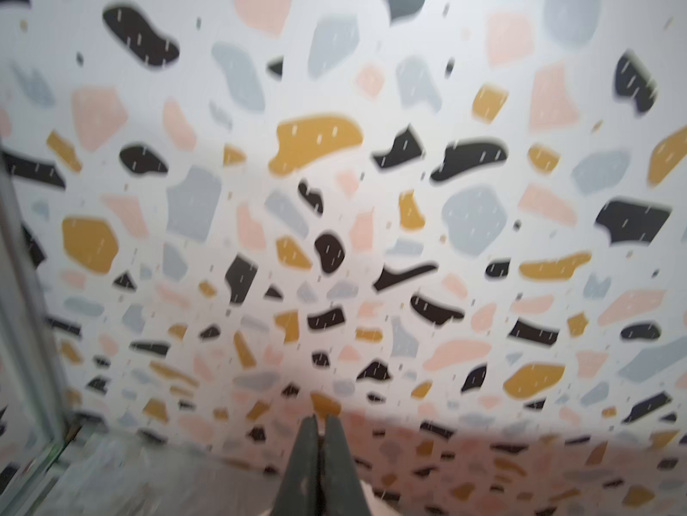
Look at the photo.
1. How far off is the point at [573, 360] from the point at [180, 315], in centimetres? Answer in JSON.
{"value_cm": 44.1}
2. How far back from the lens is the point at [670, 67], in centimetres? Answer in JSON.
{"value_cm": 20.9}
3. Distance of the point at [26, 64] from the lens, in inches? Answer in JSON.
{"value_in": 7.9}
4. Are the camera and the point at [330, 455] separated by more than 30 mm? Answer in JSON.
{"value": true}
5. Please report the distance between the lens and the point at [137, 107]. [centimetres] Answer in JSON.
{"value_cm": 21.5}
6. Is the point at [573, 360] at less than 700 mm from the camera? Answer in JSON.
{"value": true}
